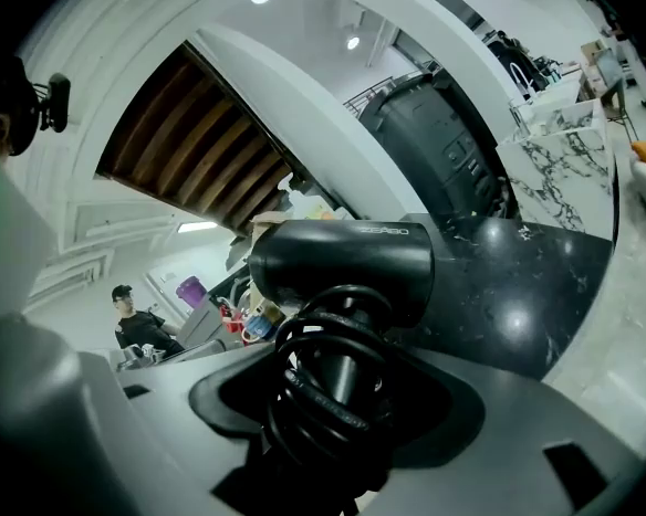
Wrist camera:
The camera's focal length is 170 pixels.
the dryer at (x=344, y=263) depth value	4.2 in
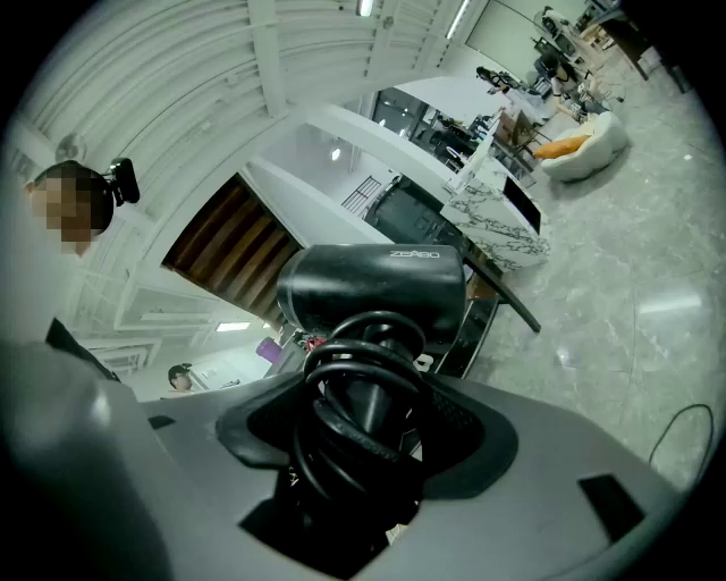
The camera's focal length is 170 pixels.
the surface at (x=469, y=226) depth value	46.5 in
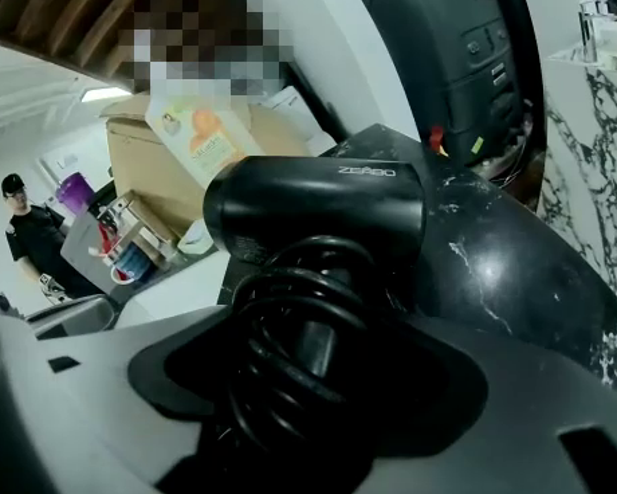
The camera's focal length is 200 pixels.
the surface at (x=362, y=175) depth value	4.3 in
